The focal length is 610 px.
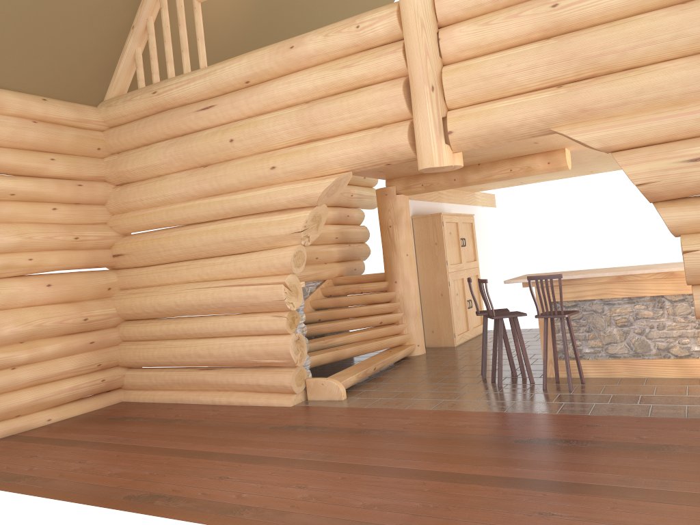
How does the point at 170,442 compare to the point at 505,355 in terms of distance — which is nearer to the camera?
the point at 170,442

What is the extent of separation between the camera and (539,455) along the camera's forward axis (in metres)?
4.85

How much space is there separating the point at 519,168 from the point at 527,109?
3.49 meters

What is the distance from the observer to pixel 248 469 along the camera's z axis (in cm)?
525

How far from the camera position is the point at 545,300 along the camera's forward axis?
689 centimetres

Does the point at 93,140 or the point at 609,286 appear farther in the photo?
the point at 93,140

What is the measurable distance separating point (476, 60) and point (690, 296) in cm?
359

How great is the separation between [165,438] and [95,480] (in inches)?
48.4

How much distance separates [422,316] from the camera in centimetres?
1113

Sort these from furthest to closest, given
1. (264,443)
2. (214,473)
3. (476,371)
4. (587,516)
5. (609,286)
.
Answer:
(476,371), (609,286), (264,443), (214,473), (587,516)

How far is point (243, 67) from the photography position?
7650 millimetres

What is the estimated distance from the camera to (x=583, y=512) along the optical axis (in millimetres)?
3763

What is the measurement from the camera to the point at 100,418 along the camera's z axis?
7954 mm

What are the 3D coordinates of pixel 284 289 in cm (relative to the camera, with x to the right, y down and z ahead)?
(-81, 33, 747)

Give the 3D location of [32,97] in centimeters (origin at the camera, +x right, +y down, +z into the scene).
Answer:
(-425, -221, 811)

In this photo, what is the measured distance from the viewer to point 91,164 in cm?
879

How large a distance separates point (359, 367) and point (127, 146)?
467cm

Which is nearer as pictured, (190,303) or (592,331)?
(592,331)

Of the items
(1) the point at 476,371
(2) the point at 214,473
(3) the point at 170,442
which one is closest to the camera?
(2) the point at 214,473

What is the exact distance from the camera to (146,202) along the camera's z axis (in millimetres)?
8621

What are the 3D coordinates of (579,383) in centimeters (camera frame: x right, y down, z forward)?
(268, 142, 709)

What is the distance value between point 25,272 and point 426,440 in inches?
225

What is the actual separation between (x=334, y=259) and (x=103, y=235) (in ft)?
13.0
